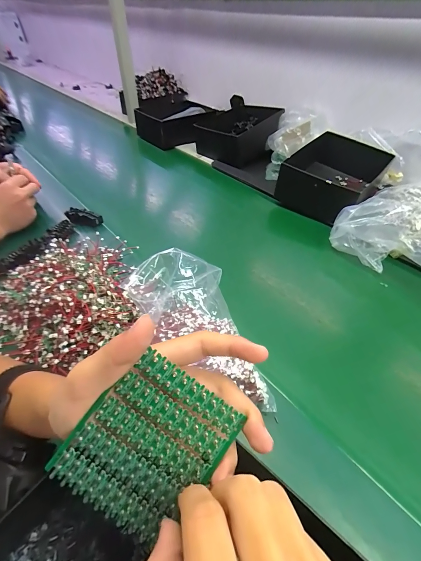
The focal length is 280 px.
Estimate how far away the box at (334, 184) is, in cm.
67.9
